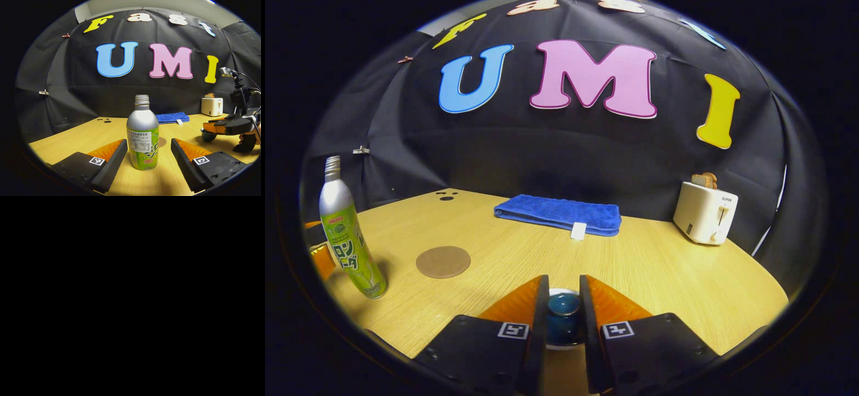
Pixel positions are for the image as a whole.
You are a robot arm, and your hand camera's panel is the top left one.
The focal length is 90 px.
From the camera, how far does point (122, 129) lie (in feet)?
1.53

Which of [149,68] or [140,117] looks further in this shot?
[149,68]

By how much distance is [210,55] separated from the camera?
46.4cm

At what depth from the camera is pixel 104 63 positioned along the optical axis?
0.58m

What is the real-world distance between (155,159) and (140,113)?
116 millimetres

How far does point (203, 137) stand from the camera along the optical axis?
0.21 m

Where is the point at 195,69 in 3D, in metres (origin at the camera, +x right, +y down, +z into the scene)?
(0.485, -0.256, 0.526)

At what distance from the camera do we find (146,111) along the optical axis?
151 mm

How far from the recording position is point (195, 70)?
0.53 metres

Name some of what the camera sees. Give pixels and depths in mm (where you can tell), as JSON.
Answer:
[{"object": "desk", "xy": [95, 133], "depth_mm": 402}, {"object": "water bottle", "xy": [142, 133]}]

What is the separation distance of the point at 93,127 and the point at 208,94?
90.9 cm

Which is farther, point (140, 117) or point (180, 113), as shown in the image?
point (180, 113)

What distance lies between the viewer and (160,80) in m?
0.58

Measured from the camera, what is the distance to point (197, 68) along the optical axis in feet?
1.71

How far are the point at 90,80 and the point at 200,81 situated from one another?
2.777 feet

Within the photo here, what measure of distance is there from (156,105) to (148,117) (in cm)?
50.8

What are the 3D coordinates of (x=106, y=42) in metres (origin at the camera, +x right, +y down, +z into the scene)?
(-0.199, -0.455, 0.536)

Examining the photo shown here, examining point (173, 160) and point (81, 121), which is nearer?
point (173, 160)
